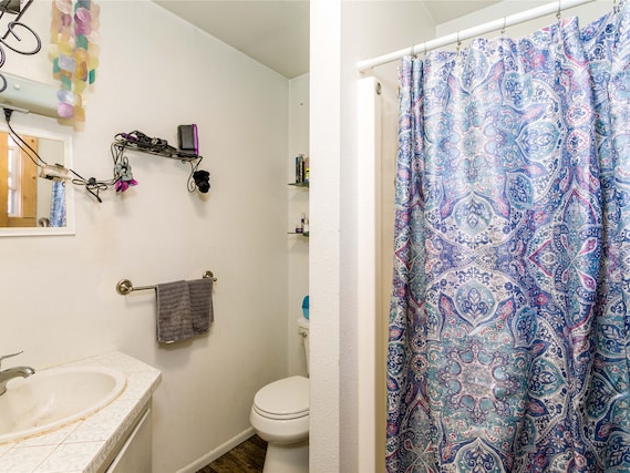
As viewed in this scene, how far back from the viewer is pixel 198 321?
68.1 inches

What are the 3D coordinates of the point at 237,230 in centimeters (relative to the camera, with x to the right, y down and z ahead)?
(-51, -4, 203)

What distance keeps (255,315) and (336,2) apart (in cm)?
181

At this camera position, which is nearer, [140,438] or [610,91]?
[610,91]

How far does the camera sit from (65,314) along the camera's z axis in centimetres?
131

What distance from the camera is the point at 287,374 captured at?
7.73 feet

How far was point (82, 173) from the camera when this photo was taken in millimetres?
1369

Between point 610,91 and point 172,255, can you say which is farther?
point 172,255

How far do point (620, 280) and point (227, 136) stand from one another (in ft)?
6.34

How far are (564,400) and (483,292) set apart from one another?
0.31m

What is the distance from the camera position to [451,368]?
2.95 feet

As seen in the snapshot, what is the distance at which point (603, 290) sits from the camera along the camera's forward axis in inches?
31.4

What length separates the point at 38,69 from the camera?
124cm

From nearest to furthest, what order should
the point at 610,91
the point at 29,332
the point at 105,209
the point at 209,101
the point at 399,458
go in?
the point at 610,91 < the point at 399,458 < the point at 29,332 < the point at 105,209 < the point at 209,101

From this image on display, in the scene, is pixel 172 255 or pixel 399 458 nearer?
pixel 399 458

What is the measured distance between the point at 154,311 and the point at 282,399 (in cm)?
83

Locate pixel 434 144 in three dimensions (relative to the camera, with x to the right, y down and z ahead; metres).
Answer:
(0.38, -0.29, 0.96)

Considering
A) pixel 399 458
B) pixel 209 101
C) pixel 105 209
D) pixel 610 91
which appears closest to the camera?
pixel 610 91

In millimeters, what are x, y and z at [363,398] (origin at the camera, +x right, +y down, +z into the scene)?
(165, 548, 1038)

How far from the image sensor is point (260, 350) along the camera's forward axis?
85.5 inches

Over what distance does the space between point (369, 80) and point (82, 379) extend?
1.54 metres

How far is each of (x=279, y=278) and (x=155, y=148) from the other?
47.7 inches

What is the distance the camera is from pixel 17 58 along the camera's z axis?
3.87 feet
